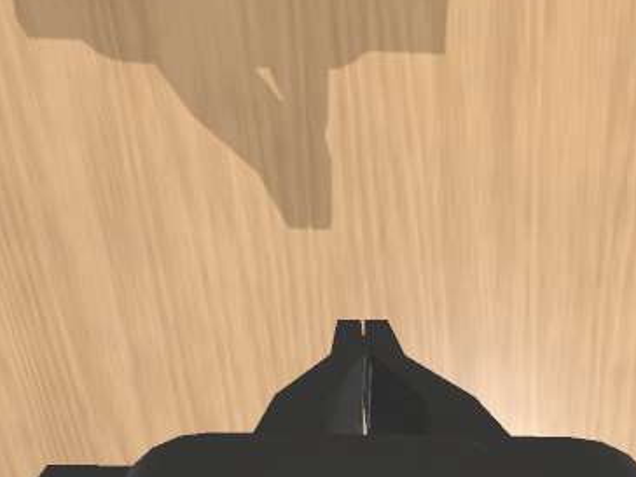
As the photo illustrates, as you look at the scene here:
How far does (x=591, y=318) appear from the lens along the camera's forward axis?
0.528 ft

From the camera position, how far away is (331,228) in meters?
0.15

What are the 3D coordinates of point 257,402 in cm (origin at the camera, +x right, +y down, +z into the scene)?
(-2.2, 6.0, 17.9)

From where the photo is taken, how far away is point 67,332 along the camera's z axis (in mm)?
173

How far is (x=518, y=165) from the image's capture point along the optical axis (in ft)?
0.47

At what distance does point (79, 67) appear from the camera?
0.463 feet

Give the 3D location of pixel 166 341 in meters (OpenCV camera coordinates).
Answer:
(-0.053, 0.036, 0.172)

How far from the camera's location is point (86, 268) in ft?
0.54

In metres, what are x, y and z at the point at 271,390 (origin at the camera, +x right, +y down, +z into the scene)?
(-0.017, 0.055, 0.177)

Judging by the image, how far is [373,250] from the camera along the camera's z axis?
0.16 m

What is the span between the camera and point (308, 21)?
0.13 metres

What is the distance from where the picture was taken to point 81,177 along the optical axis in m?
0.15
